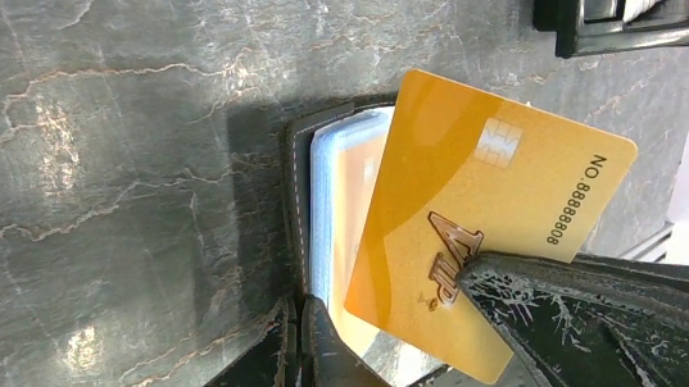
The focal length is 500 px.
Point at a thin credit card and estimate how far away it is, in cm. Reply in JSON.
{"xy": [485, 172], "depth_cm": 14.1}
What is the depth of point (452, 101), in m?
0.142
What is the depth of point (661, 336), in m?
0.113
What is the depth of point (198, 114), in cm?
14.8
